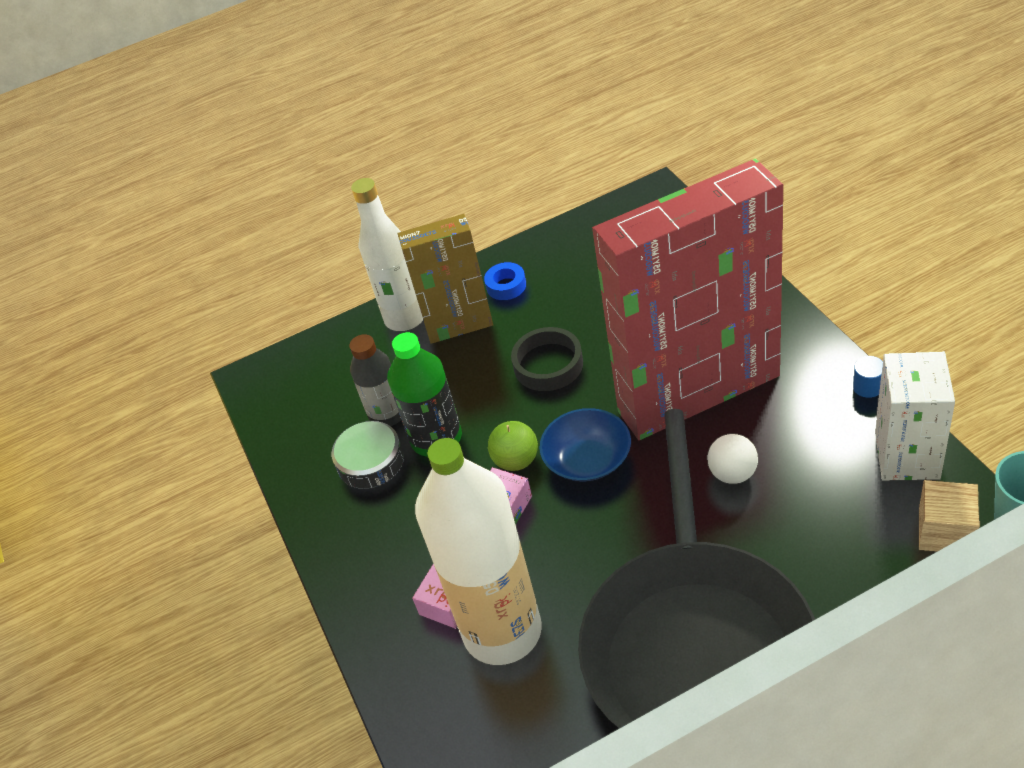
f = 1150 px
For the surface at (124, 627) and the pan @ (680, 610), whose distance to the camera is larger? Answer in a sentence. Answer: The surface at (124, 627) is further away.
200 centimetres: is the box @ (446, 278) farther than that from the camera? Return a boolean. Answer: False
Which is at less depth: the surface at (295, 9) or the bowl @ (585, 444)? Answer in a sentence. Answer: The bowl @ (585, 444) is closer.
